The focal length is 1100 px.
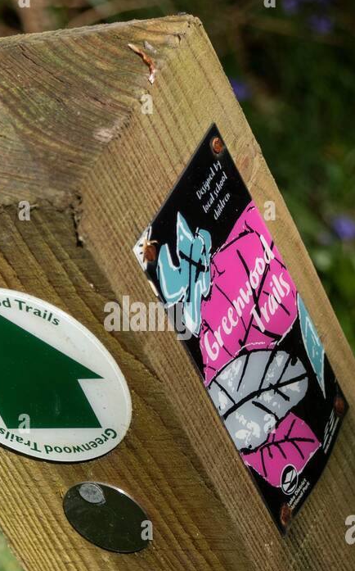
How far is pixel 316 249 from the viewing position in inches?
104

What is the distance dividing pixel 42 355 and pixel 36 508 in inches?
8.4

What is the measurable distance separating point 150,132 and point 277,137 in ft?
7.45

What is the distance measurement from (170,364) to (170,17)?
36 centimetres

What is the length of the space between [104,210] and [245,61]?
2712 millimetres

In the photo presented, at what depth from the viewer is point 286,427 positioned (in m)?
1.08

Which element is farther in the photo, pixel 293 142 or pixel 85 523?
pixel 293 142

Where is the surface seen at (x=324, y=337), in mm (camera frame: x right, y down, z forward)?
(161, 57, 1214)

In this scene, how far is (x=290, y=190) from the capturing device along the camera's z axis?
114 inches

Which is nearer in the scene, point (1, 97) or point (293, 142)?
point (1, 97)

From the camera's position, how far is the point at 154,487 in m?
1.00

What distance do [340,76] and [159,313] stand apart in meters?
2.45

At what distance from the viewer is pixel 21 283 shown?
3.03ft

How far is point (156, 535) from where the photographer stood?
3.40 feet

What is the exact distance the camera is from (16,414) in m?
1.00

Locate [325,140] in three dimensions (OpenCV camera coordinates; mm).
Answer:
(417, -408, 3164)

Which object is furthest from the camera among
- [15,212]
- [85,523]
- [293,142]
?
[293,142]

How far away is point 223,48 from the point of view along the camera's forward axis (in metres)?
3.46

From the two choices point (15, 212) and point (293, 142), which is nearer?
point (15, 212)

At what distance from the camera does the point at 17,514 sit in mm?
1107

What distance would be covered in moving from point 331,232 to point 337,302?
0.84 ft

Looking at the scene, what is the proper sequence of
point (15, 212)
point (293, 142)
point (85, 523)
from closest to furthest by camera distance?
point (15, 212) → point (85, 523) → point (293, 142)

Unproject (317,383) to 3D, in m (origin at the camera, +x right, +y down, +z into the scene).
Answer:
(0.15, 0.10, 1.15)
